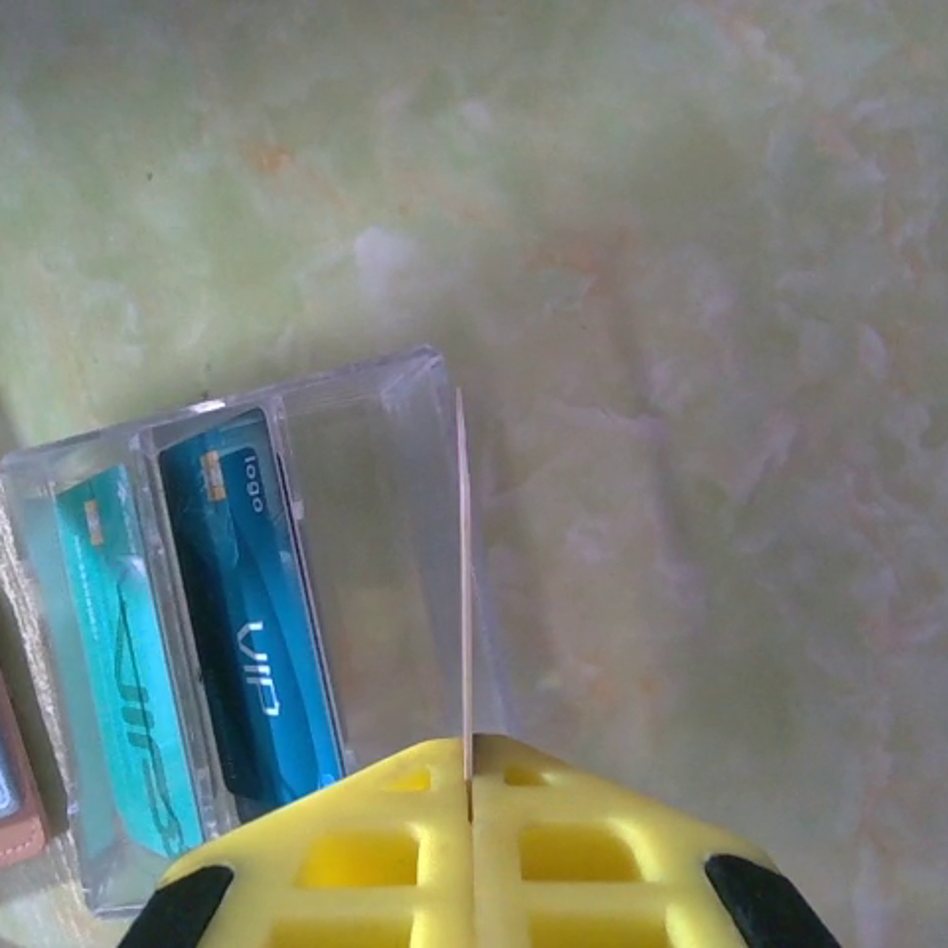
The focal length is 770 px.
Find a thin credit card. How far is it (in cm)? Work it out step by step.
Location: (129, 680)
Edge pixels: (87, 481), (165, 854)
Apparent size = √((165 - 87)² + (854 - 481)²) = 381 px
True size ≈ 9.0 cm
Distance = focal length × true size / apparent size = 770 × 9.0 / 381 = 18.2 cm
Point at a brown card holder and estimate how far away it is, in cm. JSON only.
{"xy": [6, 840], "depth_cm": 20.5}
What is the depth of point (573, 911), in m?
0.058
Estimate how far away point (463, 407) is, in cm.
20.9
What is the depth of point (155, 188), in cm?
21.3
